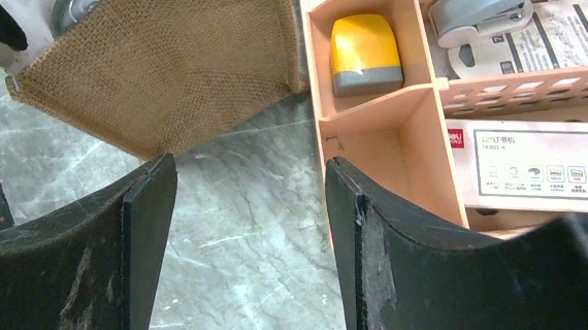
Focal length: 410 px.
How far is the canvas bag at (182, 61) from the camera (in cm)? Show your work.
Real size ≈ 14.1 cm
Opposite edges: (10, 91), (299, 41)
Apparent size = √((299 − 10)² + (91 − 41)²) = 293 px
Depth = focal length × real size / apparent size = 410 × 14.1 / 293 = 19.7 cm
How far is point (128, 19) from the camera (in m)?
0.173
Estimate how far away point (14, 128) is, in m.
0.326
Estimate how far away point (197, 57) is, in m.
0.215
